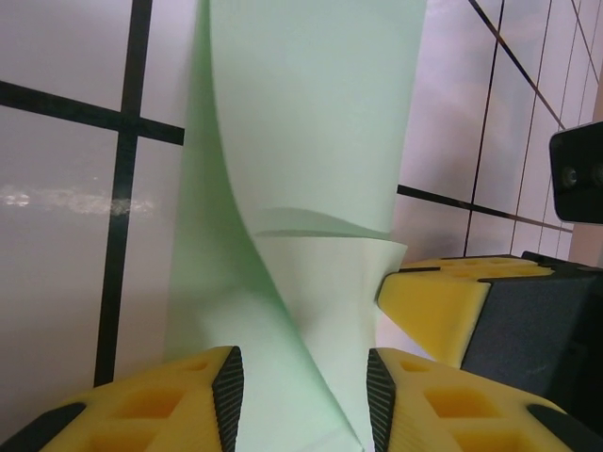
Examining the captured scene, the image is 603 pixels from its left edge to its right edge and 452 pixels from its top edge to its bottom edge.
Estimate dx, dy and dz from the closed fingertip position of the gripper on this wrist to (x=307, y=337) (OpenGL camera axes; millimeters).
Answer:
(1, -3, -34)

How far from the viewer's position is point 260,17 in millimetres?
96

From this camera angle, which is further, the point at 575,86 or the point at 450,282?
the point at 575,86

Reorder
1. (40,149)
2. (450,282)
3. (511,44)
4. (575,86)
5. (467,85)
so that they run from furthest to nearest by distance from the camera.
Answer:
1. (575,86)
2. (511,44)
3. (467,85)
4. (450,282)
5. (40,149)

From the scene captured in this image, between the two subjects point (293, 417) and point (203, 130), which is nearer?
point (203, 130)

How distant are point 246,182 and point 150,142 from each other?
0.028 meters

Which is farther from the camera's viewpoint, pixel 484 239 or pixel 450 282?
pixel 484 239

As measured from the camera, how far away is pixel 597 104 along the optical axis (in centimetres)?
51.5

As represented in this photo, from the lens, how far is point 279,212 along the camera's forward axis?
0.361 ft

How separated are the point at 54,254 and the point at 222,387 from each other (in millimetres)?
42

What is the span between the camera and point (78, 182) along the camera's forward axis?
0.071 metres

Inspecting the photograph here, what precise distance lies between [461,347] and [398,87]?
0.100 meters

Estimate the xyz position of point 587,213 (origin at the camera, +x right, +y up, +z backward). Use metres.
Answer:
(0.125, 0.007, -0.161)

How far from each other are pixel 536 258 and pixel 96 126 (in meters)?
0.200

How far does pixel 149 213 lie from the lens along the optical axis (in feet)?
0.269

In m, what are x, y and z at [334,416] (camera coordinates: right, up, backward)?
(0.014, -0.074, -0.146)

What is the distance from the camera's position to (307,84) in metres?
0.111

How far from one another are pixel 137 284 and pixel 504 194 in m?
0.259

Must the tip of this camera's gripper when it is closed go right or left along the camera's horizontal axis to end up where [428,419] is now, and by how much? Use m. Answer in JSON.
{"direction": "right", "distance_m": 0.019}

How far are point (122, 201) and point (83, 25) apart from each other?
3.3cm

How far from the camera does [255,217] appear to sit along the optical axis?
0.104 m

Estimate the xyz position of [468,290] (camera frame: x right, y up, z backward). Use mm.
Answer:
(57, -21, -126)

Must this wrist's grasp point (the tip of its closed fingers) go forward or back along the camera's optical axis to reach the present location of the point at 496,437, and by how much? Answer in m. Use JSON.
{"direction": "back", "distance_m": 0.036}

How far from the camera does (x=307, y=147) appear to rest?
0.377 feet

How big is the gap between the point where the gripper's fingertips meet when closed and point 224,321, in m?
0.025

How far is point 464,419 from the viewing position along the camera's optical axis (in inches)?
2.32

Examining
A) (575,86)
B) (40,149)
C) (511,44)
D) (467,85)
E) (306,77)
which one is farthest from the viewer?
(575,86)
